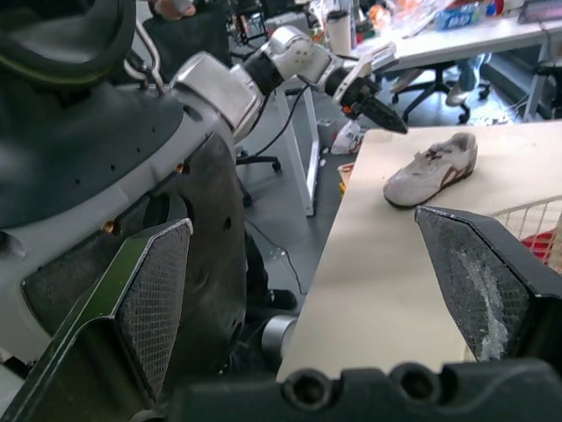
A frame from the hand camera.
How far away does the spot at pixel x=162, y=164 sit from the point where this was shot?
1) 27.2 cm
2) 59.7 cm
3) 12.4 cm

1)

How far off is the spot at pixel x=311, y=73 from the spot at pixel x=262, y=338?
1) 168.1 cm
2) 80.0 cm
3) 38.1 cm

3)

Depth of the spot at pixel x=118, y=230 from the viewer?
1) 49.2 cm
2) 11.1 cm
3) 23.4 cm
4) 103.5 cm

3)

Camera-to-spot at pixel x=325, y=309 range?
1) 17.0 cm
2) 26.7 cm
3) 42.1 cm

3)

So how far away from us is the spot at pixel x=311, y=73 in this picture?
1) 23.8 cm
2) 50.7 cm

2)

